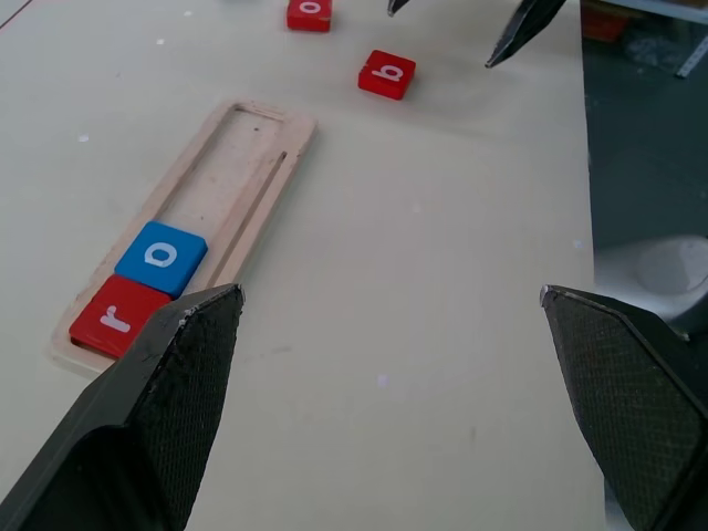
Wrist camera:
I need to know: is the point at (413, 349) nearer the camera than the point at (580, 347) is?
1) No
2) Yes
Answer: 1)
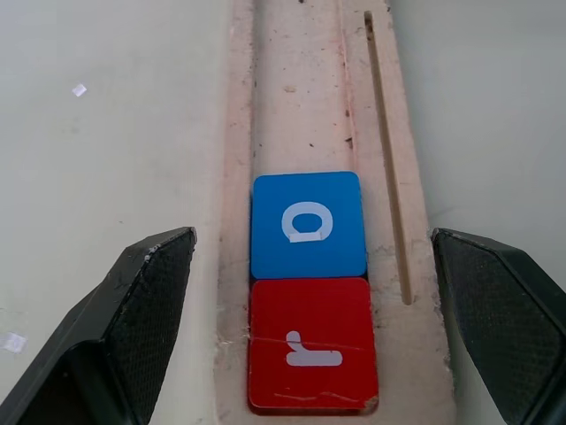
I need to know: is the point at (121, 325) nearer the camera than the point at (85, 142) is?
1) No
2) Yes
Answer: 2)
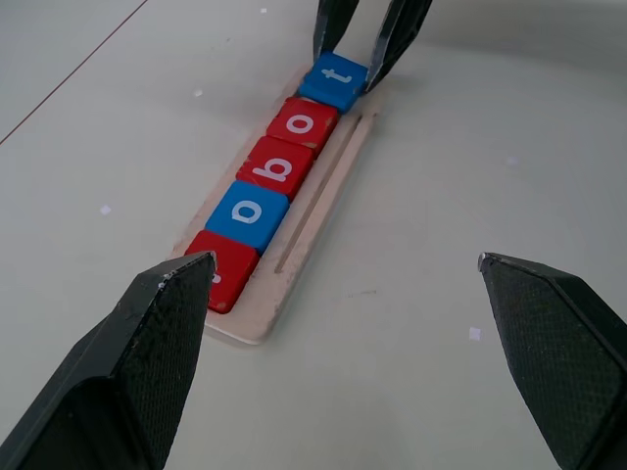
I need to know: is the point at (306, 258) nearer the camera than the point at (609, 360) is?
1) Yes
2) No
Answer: 2)
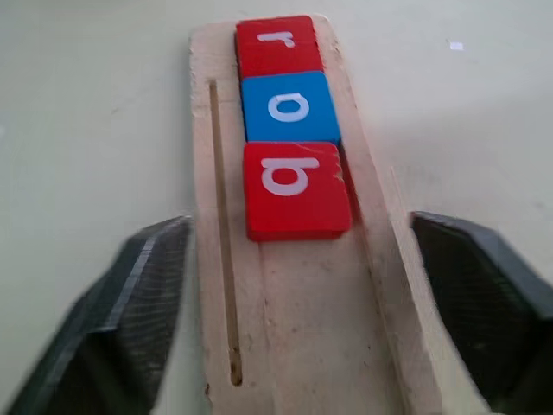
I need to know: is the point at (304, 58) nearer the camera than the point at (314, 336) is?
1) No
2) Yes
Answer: 1)
